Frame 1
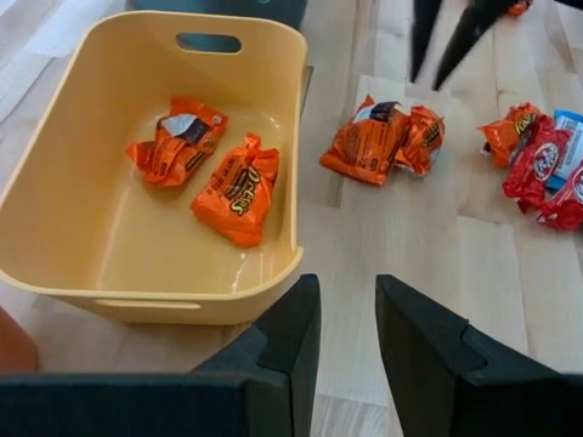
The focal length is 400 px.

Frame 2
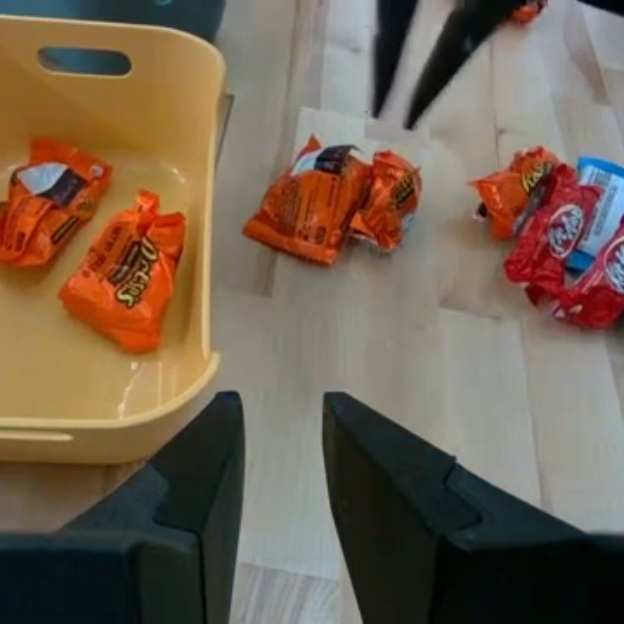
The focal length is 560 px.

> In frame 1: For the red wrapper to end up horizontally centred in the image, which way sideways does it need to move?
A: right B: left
B
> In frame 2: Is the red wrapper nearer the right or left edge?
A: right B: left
A
